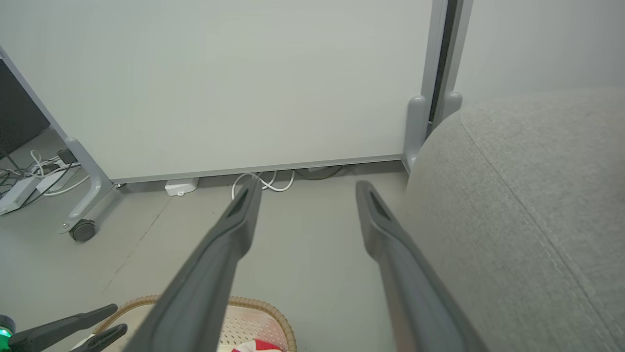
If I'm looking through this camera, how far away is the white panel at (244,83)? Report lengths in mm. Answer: 548 mm
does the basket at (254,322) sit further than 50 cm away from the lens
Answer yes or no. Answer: no
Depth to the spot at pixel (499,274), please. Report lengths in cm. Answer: 16.5 cm
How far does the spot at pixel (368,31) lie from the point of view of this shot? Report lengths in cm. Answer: 47.2 cm
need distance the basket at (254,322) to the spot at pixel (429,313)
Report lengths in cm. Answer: 36.2 cm
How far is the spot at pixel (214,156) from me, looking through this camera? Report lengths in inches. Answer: 26.9 in
